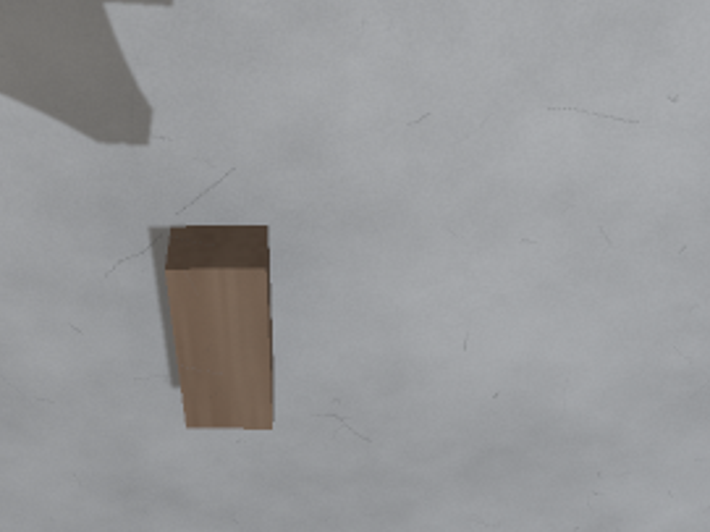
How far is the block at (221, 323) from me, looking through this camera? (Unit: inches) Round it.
Roughly 10 in.

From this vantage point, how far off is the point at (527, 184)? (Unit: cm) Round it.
Roughly 25 cm.

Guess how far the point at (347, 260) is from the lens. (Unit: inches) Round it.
Roughly 11 in.

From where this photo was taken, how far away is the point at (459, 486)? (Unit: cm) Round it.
Roughly 33 cm.

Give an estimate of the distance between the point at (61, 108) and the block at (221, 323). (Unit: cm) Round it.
Roughly 7 cm.

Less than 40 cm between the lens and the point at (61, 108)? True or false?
True.

